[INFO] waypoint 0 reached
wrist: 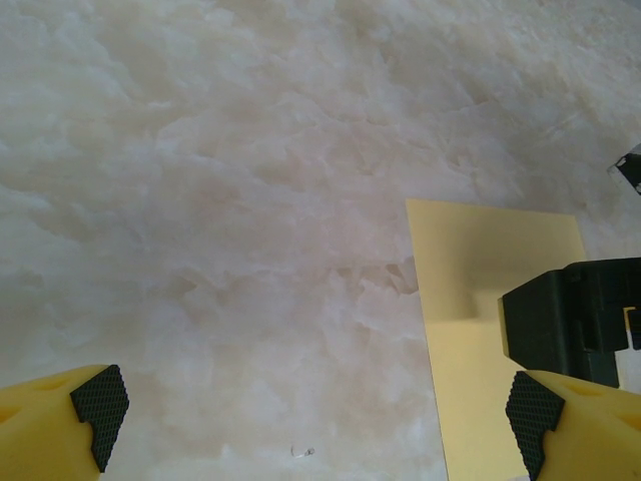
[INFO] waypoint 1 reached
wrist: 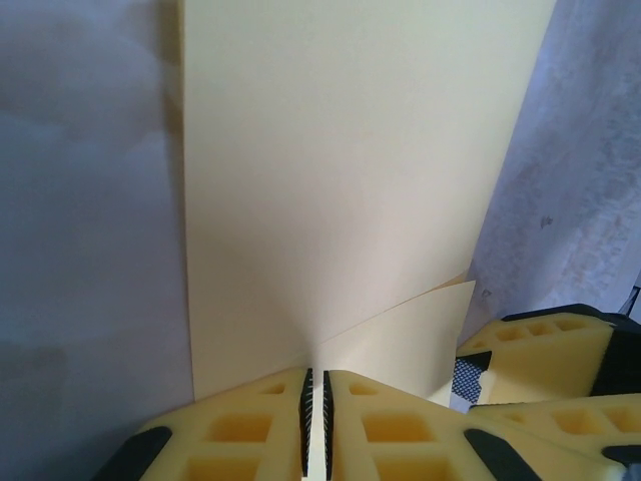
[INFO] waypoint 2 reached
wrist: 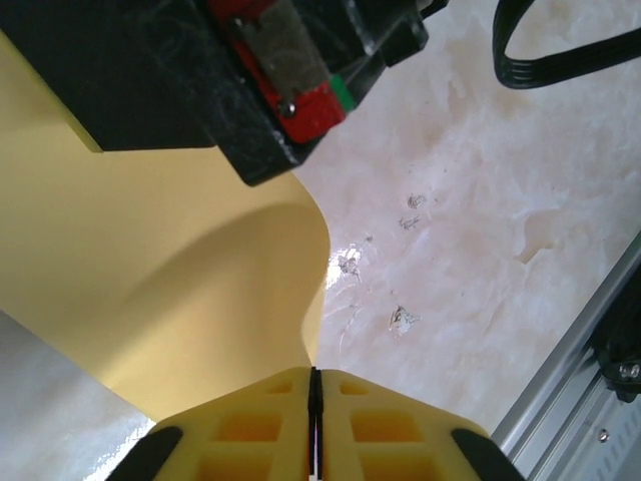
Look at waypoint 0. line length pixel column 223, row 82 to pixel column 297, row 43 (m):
0.07
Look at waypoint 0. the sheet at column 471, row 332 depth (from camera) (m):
0.27
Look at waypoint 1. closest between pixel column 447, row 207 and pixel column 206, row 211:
pixel column 206, row 211
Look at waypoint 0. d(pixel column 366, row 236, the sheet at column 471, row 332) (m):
0.10
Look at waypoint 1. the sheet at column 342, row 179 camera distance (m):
0.08
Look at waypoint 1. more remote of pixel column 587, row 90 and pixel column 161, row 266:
pixel column 587, row 90
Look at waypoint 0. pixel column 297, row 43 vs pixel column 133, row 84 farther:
pixel column 297, row 43
